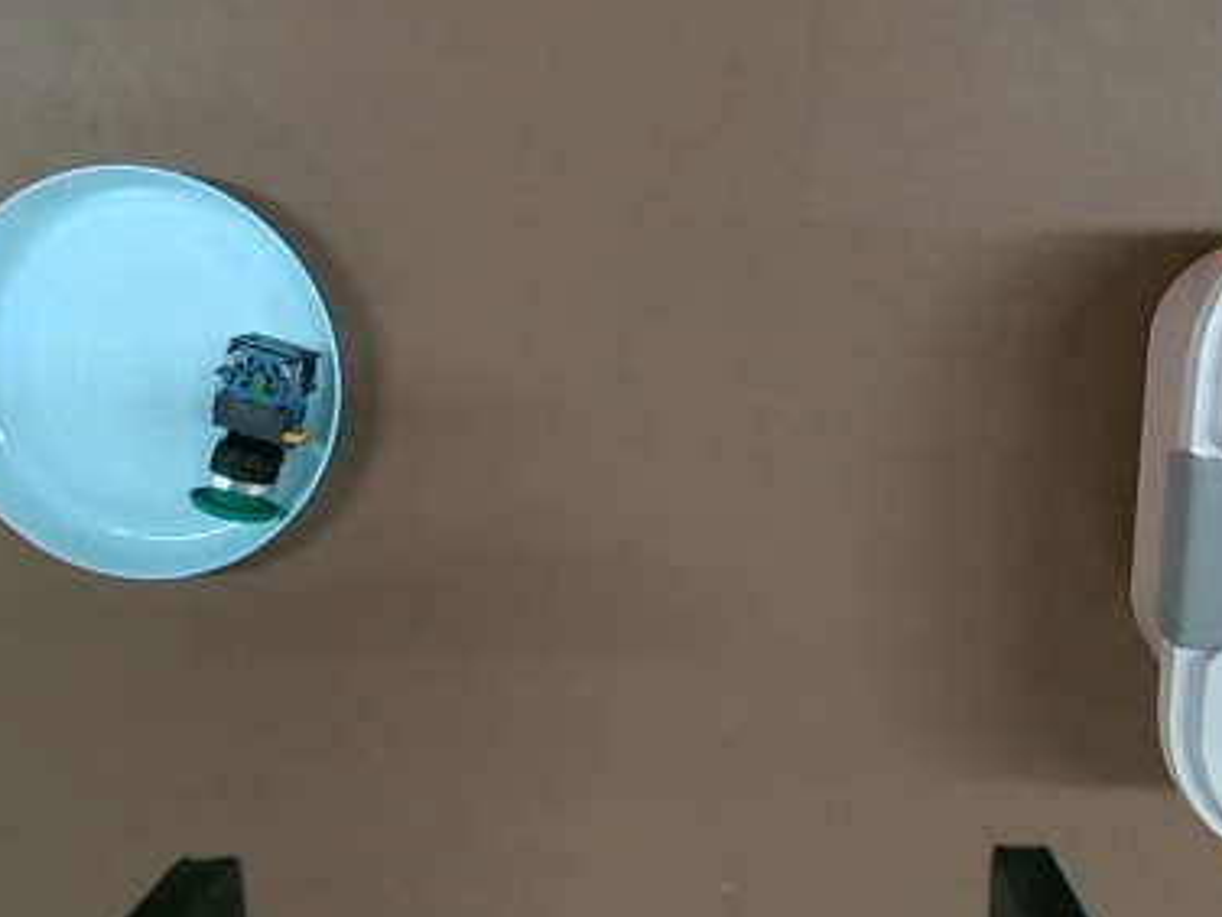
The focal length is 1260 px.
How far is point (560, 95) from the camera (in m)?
0.545
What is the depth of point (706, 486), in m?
0.570
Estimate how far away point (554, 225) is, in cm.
55.4
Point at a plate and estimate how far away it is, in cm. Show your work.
Location: (92, 304)
Edge pixels: (134, 167), (134, 577)
Apparent size = 577 - 167 = 410 px
Real size ≈ 18.5 cm
Distance = focal length × real size / apparent size = 1260 × 18.5 / 410 = 56.9 cm
